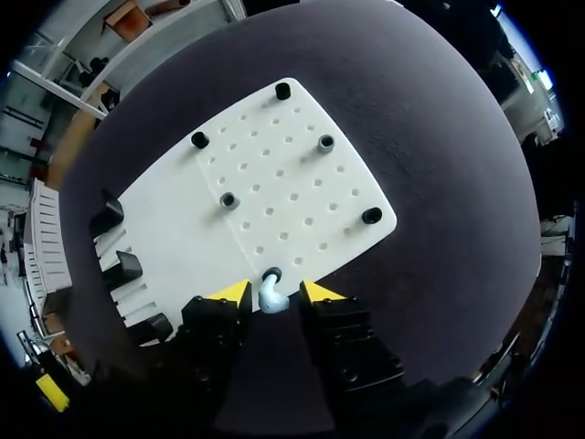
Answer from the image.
Find the depth of the perforated board located at x=274, y=182. Report lengths in centimetres. Answer in a sentence.
The perforated board located at x=274, y=182 sits 13.9cm from the camera.

Find the depth of the pale blue earbud located at x=271, y=297. Report lengths in centimetres. Answer in a sentence.
The pale blue earbud located at x=271, y=297 sits 9.8cm from the camera.

Find the depth of the spot at pixel x=122, y=217. Report lengths in centimetres. Answer in a sentence.
The spot at pixel x=122, y=217 sits 14.7cm from the camera.

Find the depth of the spot at pixel x=260, y=165. Report lengths in centimetres. Answer in a sentence.
The spot at pixel x=260, y=165 sits 14.1cm from the camera.

Find the depth of the spot at pixel x=372, y=268. Report lengths in centimetres. Answer in a sentence.
The spot at pixel x=372, y=268 sits 13.2cm from the camera.

Find the depth of the spot at pixel x=395, y=219. Report lengths in centimetres. Answer in a sentence.
The spot at pixel x=395, y=219 sits 12.8cm from the camera.

